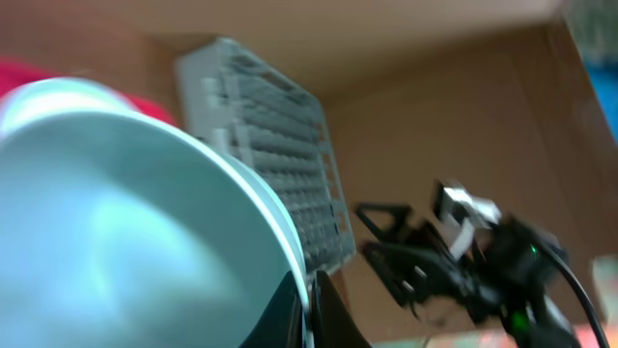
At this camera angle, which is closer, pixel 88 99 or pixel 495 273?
pixel 495 273

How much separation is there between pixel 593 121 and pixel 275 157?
2.675 ft

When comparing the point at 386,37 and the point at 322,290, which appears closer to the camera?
the point at 322,290

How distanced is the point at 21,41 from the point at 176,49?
25.2cm

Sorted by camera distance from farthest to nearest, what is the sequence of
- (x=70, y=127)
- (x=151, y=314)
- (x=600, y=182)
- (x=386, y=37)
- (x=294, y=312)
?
(x=600, y=182) → (x=386, y=37) → (x=151, y=314) → (x=70, y=127) → (x=294, y=312)

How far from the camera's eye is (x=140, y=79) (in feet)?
1.563

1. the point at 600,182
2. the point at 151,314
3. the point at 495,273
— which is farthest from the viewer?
the point at 600,182

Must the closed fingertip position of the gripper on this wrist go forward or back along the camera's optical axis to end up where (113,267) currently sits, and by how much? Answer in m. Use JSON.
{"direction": "forward", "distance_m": 0.032}

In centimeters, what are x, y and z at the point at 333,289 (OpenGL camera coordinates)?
(0.6, -2.9, -7.9)

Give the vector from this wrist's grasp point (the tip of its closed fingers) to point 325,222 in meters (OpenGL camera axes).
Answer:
(0.042, -0.088, -0.711)

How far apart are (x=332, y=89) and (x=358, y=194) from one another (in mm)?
336

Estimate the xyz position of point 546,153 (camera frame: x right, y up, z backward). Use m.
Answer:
(0.630, 0.059, -0.827)

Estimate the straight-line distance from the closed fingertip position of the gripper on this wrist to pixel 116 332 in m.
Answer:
0.088

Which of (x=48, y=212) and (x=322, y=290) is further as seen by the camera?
(x=48, y=212)

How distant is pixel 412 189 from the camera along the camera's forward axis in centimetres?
94.4

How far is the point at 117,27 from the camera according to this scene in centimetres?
46.0

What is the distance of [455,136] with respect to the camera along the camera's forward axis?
904 millimetres

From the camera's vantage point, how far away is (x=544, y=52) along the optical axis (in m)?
0.831

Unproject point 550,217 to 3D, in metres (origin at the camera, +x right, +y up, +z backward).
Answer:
(0.638, -0.110, -0.820)

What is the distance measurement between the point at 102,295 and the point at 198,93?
49.1cm

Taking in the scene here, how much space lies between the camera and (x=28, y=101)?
1.043ft

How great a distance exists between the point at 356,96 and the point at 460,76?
30.5cm

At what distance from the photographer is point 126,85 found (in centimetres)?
45.1

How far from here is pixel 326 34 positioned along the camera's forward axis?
2.078ft

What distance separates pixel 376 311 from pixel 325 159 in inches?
20.28

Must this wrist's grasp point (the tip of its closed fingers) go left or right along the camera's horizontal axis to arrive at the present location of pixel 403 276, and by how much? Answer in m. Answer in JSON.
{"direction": "right", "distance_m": 0.098}

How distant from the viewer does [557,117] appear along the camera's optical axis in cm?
81.9
